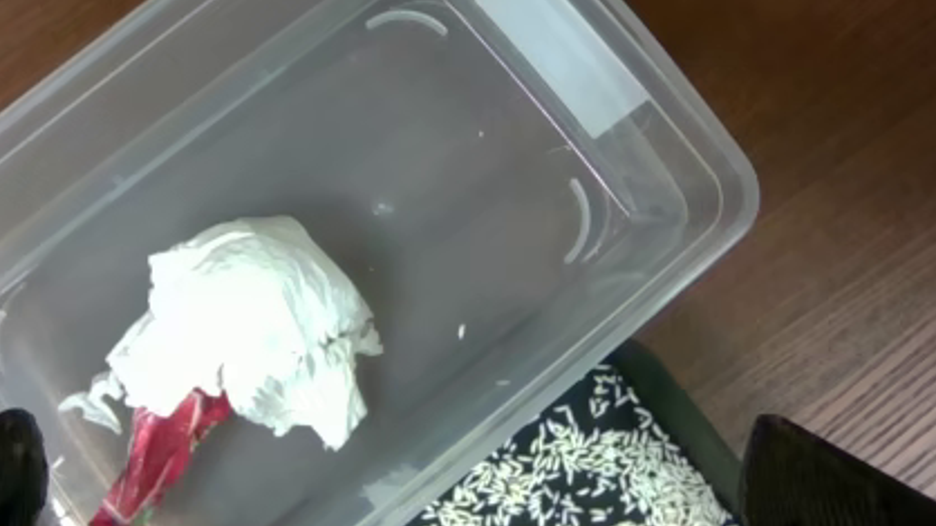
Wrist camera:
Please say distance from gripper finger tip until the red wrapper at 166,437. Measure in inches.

9.3

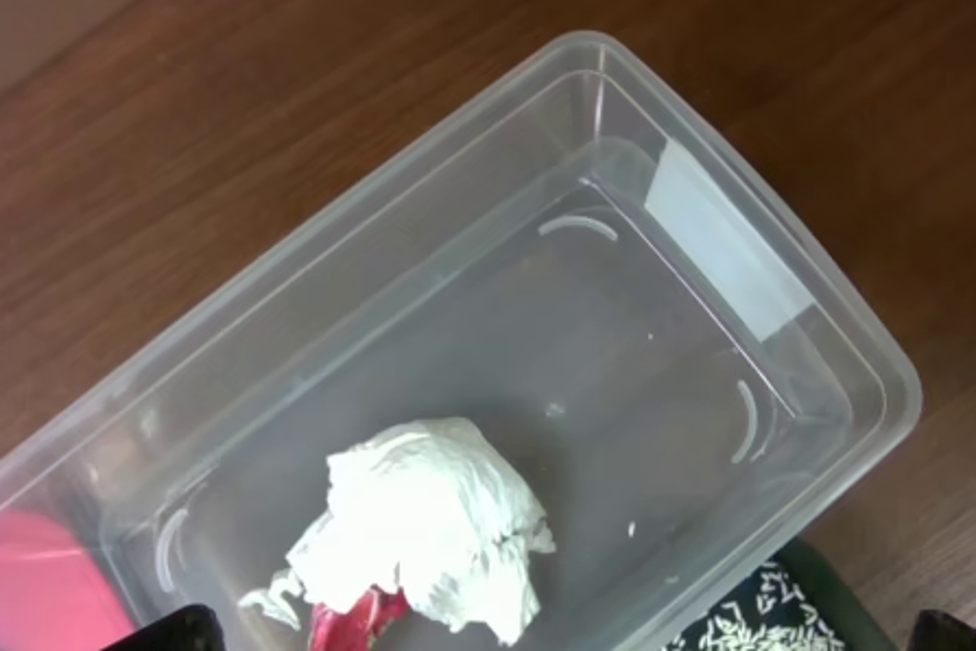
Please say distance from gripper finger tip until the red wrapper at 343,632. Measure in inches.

9.3

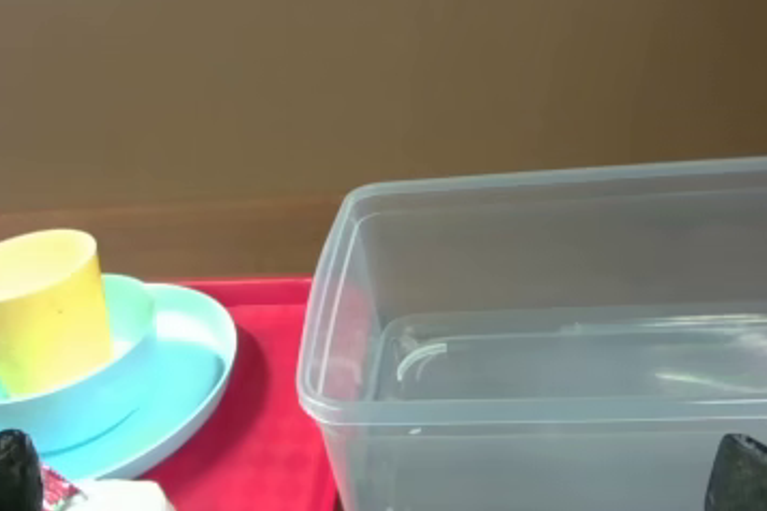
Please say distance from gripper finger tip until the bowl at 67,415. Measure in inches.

11.5

